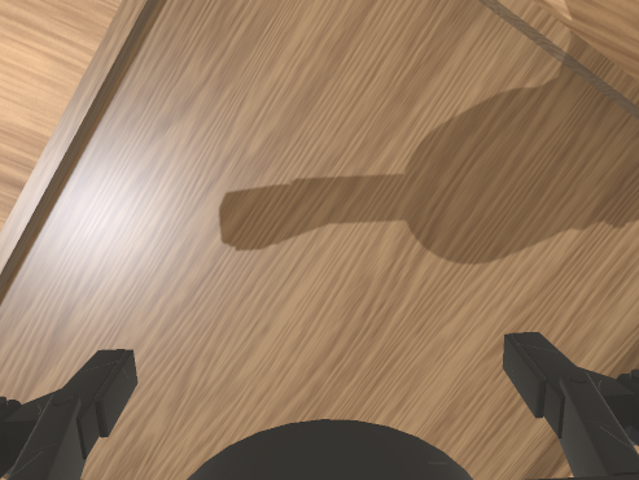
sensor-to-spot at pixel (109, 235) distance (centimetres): 23.8
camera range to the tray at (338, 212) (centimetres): 23.9
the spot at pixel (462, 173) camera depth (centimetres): 23.6
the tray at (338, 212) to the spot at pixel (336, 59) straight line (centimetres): 6.1
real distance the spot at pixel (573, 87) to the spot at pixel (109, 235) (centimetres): 19.7
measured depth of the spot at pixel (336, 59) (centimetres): 22.2
